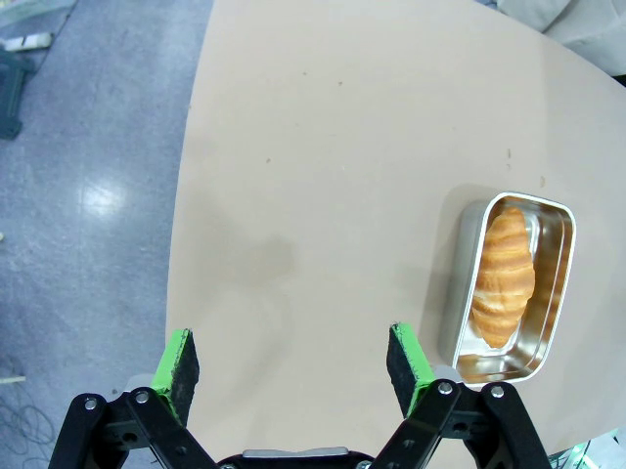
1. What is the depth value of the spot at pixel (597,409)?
41.8cm
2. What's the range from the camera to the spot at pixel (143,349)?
113.3cm
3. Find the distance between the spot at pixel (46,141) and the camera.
100.8cm
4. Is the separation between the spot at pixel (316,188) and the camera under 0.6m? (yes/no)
yes
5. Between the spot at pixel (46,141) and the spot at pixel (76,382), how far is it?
94.9cm
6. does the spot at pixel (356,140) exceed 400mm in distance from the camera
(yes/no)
no
